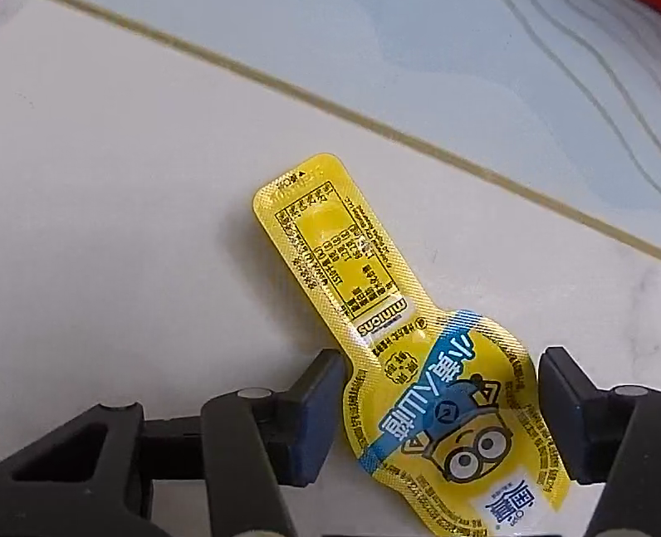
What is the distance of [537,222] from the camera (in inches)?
7.64

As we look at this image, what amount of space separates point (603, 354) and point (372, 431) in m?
0.086

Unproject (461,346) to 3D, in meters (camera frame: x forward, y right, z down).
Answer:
(0.153, 0.032, 0.020)

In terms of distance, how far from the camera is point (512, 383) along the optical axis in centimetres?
15.2

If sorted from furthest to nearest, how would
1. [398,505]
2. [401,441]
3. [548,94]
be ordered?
[548,94]
[398,505]
[401,441]

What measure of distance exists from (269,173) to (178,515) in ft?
0.364

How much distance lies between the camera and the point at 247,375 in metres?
0.187

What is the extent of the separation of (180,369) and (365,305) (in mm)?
69

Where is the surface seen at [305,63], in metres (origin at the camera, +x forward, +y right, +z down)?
(0.202, -0.010, -0.069)

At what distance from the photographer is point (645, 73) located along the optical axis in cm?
20.3

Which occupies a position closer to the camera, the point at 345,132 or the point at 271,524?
the point at 271,524

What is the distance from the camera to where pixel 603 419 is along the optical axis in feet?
0.341

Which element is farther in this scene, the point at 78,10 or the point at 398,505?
the point at 78,10

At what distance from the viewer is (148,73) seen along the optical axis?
202 mm

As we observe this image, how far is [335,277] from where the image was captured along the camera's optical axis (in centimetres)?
15.3

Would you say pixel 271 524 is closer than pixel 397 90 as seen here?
Yes

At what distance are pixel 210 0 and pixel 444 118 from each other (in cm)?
9.5

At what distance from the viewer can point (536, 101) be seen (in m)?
0.200

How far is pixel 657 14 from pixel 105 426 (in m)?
0.236

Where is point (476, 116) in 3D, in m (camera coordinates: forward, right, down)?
(0.199, 0.048, -0.051)

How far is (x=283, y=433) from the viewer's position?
0.354 ft

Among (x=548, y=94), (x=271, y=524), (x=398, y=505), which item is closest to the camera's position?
(x=271, y=524)

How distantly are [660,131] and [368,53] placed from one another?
0.110 meters
